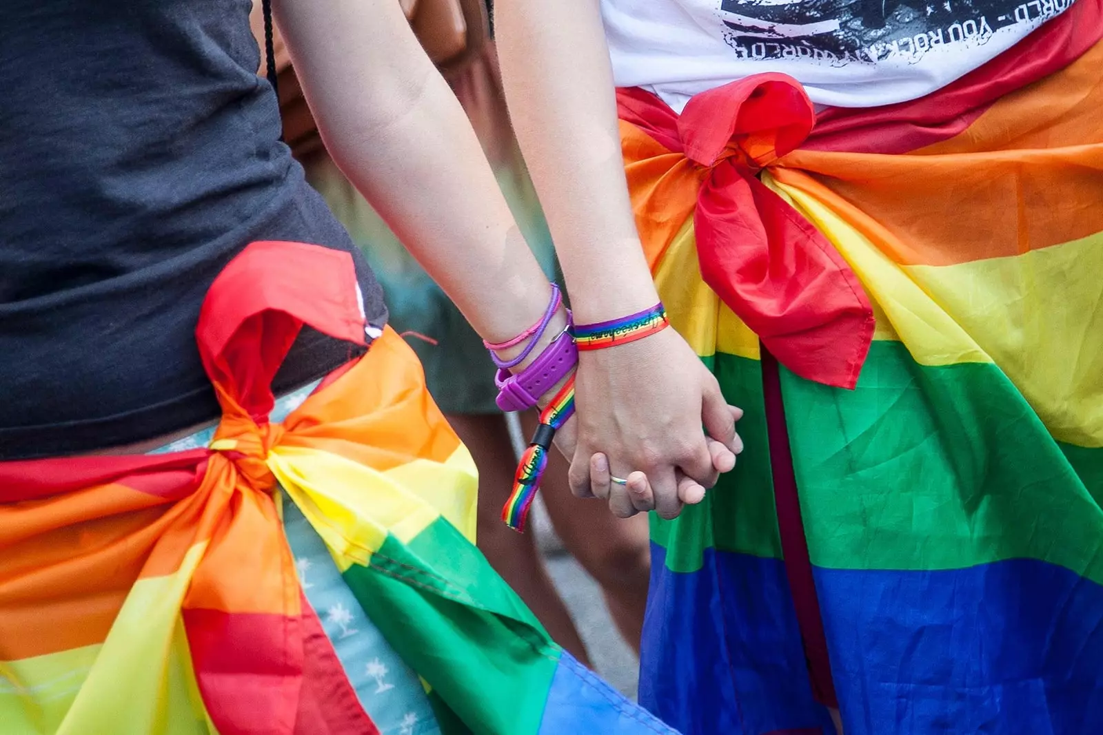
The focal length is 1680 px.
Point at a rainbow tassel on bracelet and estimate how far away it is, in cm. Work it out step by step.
Location: (538, 457)
Edges: (509, 525), (573, 375)
Size in pixels = sqrt((573 - 509)**2 + (525 - 375)**2) = 163 px
Real size ~ 10.3 cm
Distance from the camera = focal length * real size / size in pixels = 1680 * 10.3 / 163 = 106.2 cm
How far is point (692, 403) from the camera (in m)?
1.03
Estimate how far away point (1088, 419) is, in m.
1.09
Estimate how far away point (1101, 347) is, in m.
1.09
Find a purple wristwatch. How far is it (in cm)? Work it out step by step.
Location: (538, 375)
Edges: (498, 407), (573, 345)
Size in pixels = sqrt((573 - 498)**2 + (407 - 345)**2) = 97 px
Real size ~ 6.1 cm
Distance from the camera = focal length * real size / size in pixels = 1680 * 6.1 / 97 = 105.6 cm
